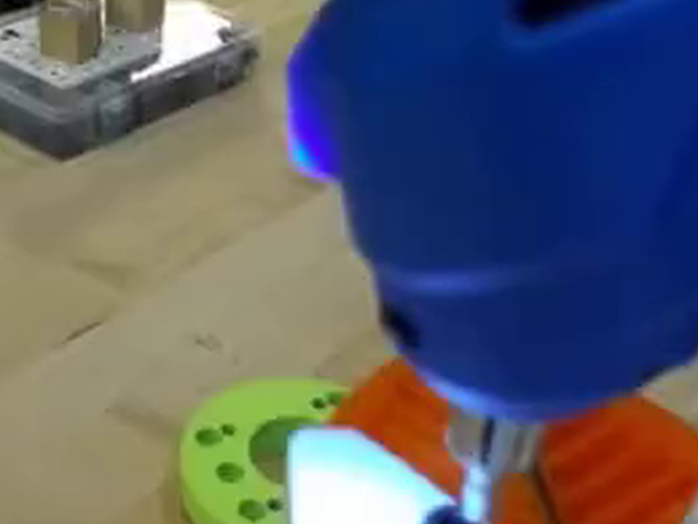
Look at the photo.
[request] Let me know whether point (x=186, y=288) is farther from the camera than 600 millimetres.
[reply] no
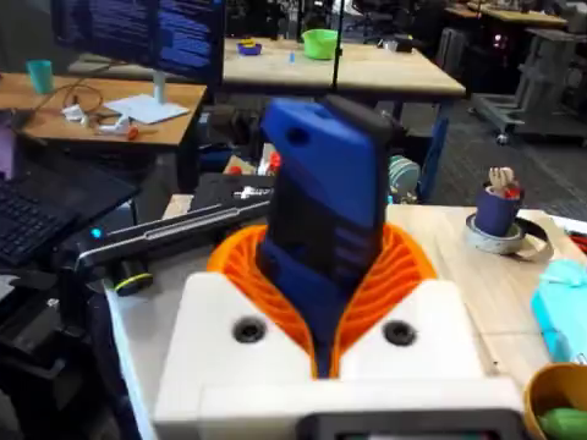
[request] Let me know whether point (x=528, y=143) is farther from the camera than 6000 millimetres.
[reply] no
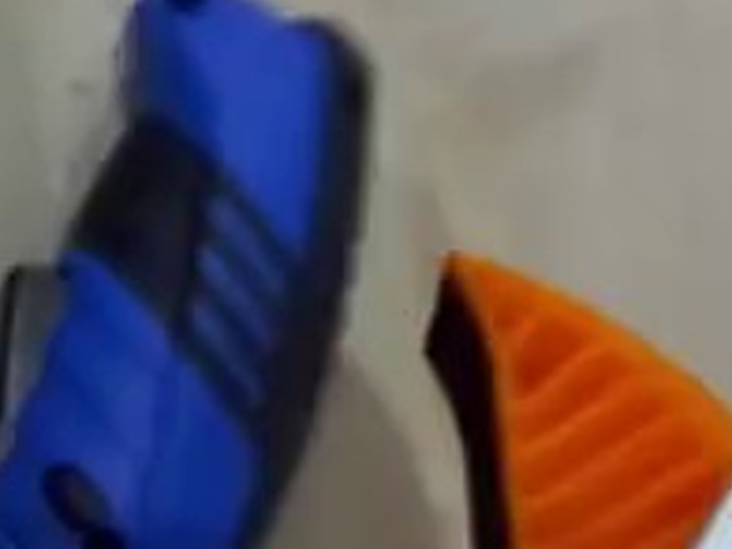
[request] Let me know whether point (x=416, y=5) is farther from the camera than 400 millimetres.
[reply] no
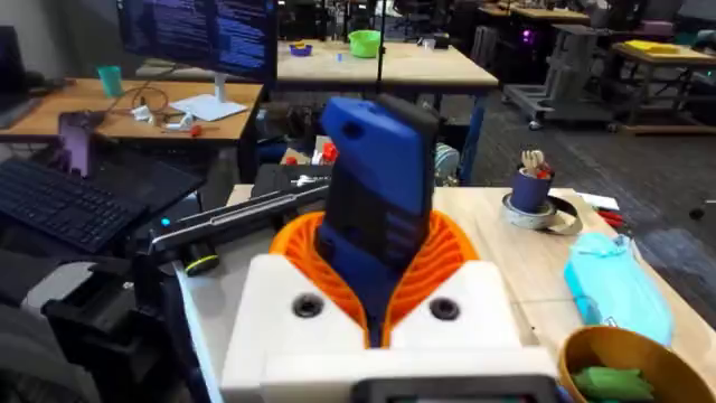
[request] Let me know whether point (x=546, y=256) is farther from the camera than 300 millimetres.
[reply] yes
